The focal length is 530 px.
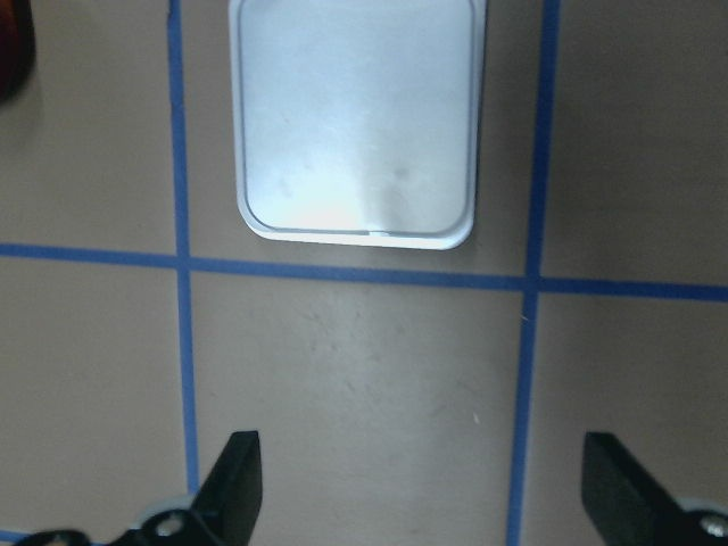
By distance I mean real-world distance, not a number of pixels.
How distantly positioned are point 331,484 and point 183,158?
260 millimetres

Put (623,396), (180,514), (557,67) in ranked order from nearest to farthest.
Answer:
(180,514) < (557,67) < (623,396)

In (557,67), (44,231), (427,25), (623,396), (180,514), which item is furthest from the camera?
(44,231)

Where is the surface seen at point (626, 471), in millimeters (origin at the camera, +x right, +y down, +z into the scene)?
(56, 44, 118)

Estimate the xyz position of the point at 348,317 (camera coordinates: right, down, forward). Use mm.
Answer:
(-17, 33, 373)

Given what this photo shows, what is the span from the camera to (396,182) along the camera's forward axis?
322mm

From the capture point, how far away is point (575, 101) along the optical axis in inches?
12.94

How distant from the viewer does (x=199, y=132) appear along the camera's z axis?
1.176 ft

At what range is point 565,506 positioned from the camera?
383 millimetres

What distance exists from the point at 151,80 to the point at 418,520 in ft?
1.197

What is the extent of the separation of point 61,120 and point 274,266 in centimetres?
17.8

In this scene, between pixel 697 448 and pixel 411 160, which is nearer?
pixel 411 160

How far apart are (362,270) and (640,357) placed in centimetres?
19.6

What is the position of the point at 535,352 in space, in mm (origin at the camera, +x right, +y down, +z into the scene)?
(111, 55, 363)

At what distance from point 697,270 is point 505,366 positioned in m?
0.137

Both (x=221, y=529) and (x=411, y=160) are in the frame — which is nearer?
(x=221, y=529)

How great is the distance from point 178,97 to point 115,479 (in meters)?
0.301

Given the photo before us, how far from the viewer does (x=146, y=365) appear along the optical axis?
0.399 metres

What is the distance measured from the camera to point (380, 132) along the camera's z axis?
0.319 meters

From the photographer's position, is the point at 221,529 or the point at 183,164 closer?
the point at 221,529

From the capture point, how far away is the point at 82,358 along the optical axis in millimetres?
404

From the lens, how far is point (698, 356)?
1.155 feet

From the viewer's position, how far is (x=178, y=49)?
34.7 cm
